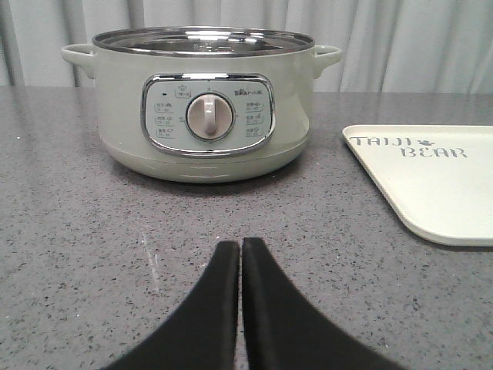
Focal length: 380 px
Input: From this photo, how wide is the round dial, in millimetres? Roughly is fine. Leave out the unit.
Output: 39
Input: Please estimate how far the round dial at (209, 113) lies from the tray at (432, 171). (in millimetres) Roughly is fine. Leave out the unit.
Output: 265
